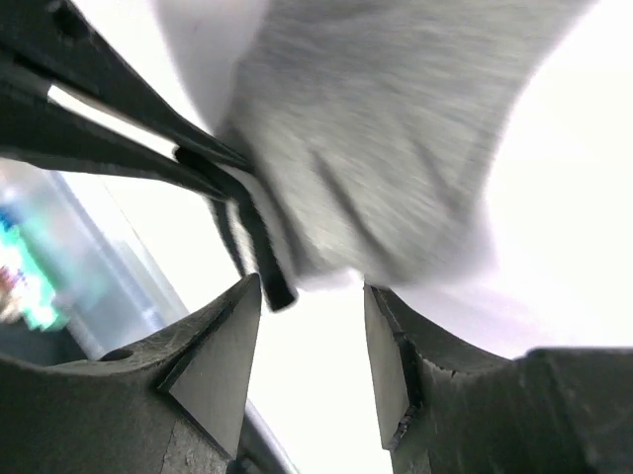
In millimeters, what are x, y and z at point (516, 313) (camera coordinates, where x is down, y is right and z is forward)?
(25, 61, 124)

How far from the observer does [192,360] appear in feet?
0.25

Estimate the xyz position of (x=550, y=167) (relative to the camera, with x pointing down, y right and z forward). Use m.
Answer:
(-0.017, 0.057, 0.097)

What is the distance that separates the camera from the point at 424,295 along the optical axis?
14.5 centimetres

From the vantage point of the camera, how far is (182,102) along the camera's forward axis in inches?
7.30

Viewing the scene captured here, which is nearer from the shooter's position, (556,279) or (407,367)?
(407,367)

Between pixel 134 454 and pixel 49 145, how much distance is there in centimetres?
8.5

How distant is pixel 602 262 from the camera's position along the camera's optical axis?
0.10 meters

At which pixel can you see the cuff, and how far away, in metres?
(287, 232), 0.165 metres

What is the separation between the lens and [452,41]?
9.8cm

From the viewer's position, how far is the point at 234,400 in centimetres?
10.9

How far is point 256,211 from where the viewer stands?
6.21 inches

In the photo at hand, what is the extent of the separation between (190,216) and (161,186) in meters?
0.03

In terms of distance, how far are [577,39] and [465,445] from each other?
0.08 meters

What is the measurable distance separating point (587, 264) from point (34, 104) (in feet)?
0.49

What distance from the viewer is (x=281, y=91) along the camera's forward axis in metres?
0.14

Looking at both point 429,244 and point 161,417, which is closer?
point 161,417
